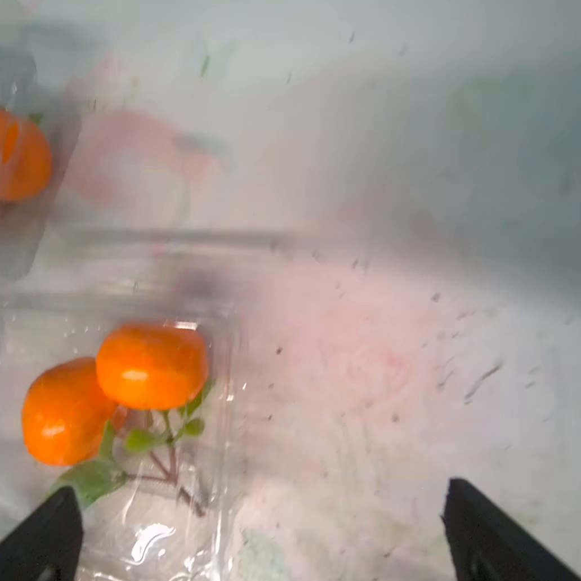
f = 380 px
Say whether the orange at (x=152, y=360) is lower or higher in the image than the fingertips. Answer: The orange at (x=152, y=360) is higher in the image.
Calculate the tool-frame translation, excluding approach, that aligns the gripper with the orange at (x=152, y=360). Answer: Move 5.8 cm left and 4.4 cm down.
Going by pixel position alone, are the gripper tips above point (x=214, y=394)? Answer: Nope.
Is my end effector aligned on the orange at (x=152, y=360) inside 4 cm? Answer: nope
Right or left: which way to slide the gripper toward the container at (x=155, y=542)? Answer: The answer is left.
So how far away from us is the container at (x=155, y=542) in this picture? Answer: 25.4 cm.
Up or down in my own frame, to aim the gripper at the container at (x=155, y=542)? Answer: It's down.
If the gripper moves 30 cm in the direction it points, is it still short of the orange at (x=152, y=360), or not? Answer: nope
